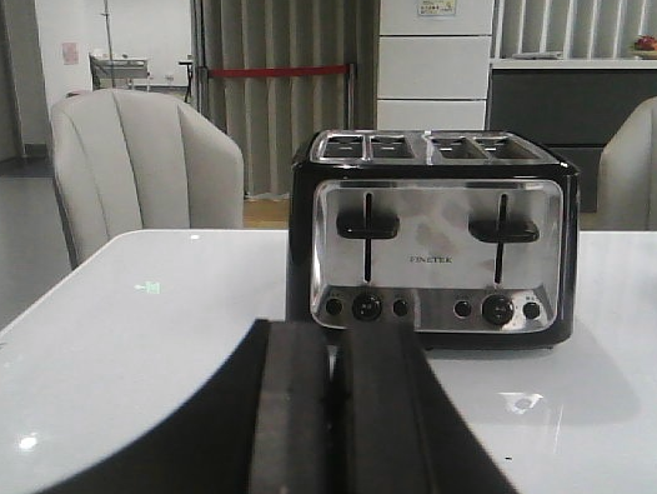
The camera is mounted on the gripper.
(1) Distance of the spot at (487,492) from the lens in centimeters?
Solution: 7.3
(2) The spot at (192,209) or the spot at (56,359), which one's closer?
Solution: spot at (56,359)
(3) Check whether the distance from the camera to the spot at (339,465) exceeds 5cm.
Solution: Yes
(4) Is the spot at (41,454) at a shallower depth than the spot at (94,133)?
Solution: Yes
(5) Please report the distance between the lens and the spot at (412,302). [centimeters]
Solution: 54.9
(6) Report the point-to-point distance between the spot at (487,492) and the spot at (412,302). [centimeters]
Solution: 48.0
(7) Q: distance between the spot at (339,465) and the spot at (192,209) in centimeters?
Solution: 165.5
